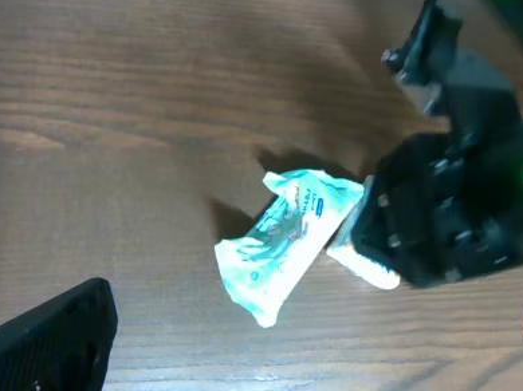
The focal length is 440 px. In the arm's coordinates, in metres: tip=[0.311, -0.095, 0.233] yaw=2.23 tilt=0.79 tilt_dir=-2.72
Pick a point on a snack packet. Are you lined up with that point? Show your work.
Snack packet: at (264, 259)
Where the gripper would land if lowered straight down: (245, 291)
Offset right in the image ≈ 0.012 m
Offset up in the image ≈ 0.021 m
Image right, in the arm's axes = (cos(yaw), sin(yaw)) = (cos(2.23), sin(2.23)) = (-0.612, 0.790)
Image up, in the arm's axes = (-sin(yaw), cos(yaw)) = (-0.790, -0.612)
Move = offset right × image right + offset up × image up = 0.012 × (-0.612, 0.790) + 0.021 × (-0.790, -0.612) = (-0.024, -0.003) m
Goal = tip + move = (0.311, -0.095) + (-0.024, -0.003) = (0.287, -0.098) m
Length of the move = √((-0.024)² + (-0.003)²) = 0.024 m
Lined up (within 0.02 m)? 0.024 ≥ 0.02, so no
